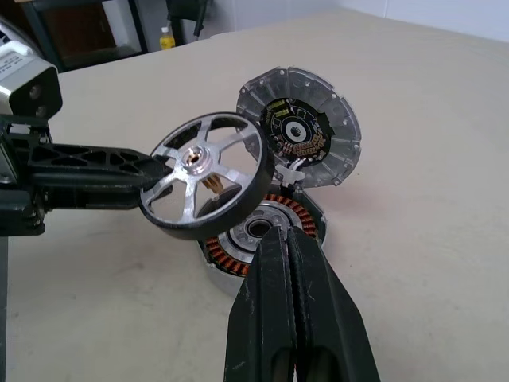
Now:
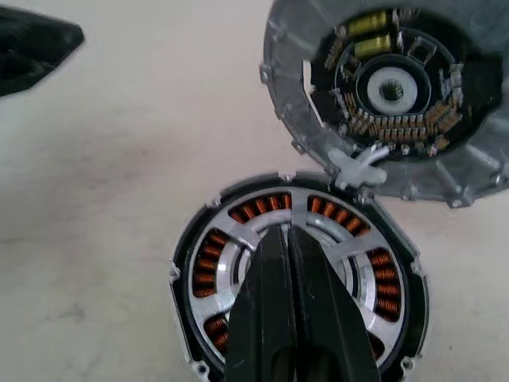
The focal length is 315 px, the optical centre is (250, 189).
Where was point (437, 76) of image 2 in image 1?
[310, 123]
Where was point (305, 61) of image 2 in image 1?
[257, 121]
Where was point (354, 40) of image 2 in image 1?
[275, 111]
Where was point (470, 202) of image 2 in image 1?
[341, 180]
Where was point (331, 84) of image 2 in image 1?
[270, 131]
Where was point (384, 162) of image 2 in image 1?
[302, 167]
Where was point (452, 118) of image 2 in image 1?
[322, 141]
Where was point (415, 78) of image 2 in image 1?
[303, 125]
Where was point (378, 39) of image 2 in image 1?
[284, 110]
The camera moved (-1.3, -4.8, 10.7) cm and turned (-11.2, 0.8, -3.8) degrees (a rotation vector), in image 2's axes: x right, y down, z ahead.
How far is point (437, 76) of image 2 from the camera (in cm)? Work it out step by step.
In image 1: (310, 123)
Lens distortion: small
Corrected for the turn = (310, 123) rotated by (11.2, -0.8, 3.8) degrees = (316, 60)
Parallax in x = 316 - 437 = -121 px
Pixels from centre = 316 - 250 = 66 px
Depth = (focal length · move right - pixels from centre · move ahead) / parallax = (315 · (-1.3) - 66 · 10.7) / (-121) = (-409.5 - 706.2) / (-121) = -1115.7 / (-121) = 9.2 cm
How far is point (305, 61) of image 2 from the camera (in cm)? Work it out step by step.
In image 1: (257, 121)
Lens distortion: small
Corrected for the turn = (257, 121) rotated by (11.2, -0.8, 3.8) degrees = (260, 53)
Parallax in x = 260 - 305 = -45 px
Pixels from centre = 260 - 250 = 10 px
Depth = (focal length · move right - pixels from centre · move ahead) / parallax = (315 · (-1.3) - 10 · 10.7) / (-45) = (-409.5 - 107) / (-45) = -516.5 / (-45) = 11.5 cm
